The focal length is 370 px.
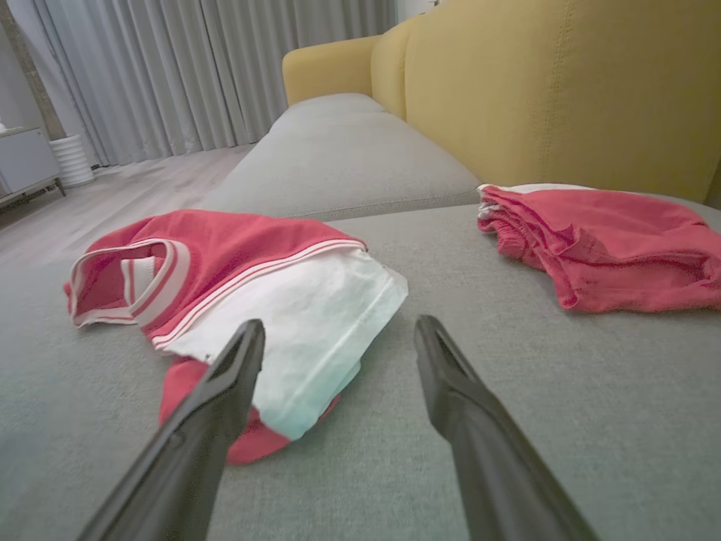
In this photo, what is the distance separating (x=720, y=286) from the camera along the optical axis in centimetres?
23.7

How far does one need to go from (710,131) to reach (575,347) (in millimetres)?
562

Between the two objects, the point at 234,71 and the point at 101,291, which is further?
the point at 234,71

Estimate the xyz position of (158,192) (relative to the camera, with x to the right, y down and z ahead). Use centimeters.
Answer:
(-131.9, -50.8, 236.9)

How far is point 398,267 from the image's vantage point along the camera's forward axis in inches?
12.72

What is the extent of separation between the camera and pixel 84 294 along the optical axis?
0.951 feet

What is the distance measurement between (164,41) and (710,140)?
3869 millimetres

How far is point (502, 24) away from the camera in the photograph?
63.8 cm

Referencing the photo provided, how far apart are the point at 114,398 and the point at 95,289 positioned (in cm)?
12.0

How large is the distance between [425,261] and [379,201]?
1.073 ft

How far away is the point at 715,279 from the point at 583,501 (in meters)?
0.176

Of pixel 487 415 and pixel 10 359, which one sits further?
pixel 10 359

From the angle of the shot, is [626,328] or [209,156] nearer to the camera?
[626,328]

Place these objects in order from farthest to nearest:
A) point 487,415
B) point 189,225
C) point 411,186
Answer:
point 411,186 > point 189,225 > point 487,415

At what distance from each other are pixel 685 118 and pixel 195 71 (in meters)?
3.722

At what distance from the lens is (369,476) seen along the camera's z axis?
16.8cm

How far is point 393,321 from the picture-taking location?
0.258 m

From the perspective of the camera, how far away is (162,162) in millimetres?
3361

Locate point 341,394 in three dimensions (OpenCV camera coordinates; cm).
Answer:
(-1.1, 7.1, 20.7)

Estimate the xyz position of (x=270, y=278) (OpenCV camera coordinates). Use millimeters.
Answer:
(-57, 5, 232)

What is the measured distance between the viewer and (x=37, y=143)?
2.402 meters

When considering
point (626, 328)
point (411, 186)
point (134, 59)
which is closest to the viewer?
point (626, 328)

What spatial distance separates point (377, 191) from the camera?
2.136 ft
